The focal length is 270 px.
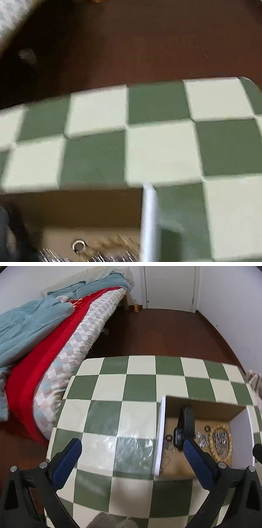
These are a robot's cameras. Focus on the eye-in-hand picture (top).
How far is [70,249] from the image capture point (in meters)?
0.223

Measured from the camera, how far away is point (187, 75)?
1075mm

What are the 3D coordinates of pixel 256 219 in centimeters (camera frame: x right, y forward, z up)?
(11.3, 21.1, -7.5)

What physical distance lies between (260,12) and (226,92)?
1.494 metres

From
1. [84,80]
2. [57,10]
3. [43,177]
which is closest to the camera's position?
[43,177]

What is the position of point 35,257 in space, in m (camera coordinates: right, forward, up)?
(-0.092, 0.217, -0.112)

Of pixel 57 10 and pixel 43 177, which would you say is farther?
pixel 57 10

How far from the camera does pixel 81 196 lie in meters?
0.191

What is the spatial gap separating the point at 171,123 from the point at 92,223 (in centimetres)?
14.4

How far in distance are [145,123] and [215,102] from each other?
0.091 meters

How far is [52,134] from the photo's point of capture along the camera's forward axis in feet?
1.076

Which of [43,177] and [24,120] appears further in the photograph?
[24,120]

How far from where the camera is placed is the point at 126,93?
0.352m

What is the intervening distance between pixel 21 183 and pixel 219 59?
41.99 inches

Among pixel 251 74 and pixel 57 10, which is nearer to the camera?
pixel 251 74

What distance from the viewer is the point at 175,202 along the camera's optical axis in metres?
0.237

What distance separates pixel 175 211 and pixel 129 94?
6.85 inches

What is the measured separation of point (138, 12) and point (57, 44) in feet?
1.758

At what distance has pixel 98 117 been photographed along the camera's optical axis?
1.086ft

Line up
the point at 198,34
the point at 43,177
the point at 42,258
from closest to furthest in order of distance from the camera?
the point at 42,258 < the point at 43,177 < the point at 198,34

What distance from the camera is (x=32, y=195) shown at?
19.6cm

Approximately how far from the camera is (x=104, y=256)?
0.210 meters

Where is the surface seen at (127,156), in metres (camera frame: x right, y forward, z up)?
(-0.004, 0.282, -0.027)
